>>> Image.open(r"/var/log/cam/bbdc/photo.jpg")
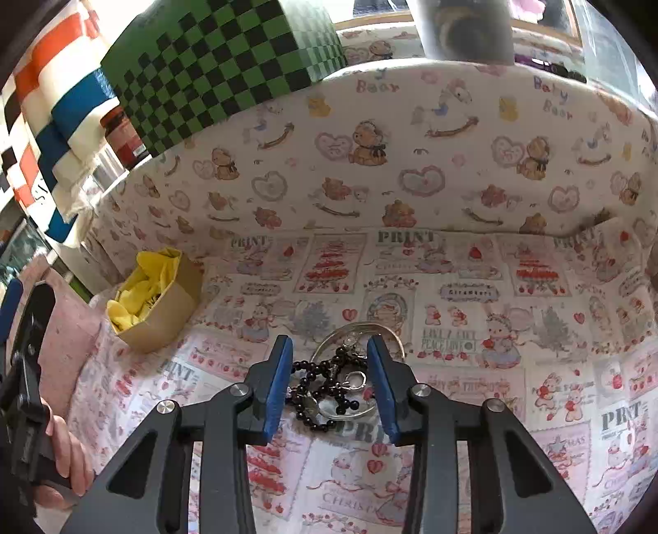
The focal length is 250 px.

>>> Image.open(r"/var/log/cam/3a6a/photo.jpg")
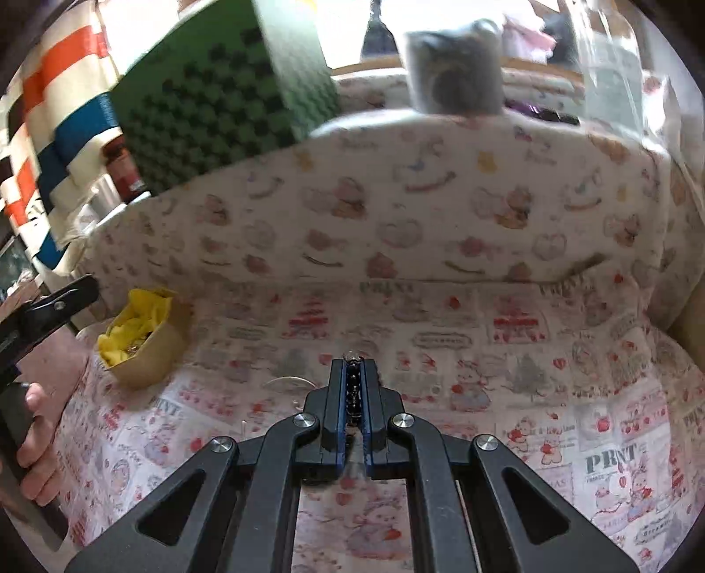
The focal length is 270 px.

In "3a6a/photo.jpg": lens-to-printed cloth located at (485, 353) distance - 17.4 cm
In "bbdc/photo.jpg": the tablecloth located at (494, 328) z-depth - 13.5 cm
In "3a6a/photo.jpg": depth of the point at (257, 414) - 17.4 cm
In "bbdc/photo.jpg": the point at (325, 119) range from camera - 15.5 cm
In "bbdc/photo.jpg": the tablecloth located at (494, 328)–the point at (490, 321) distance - 0.6 cm
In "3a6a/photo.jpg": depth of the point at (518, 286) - 21.6 cm
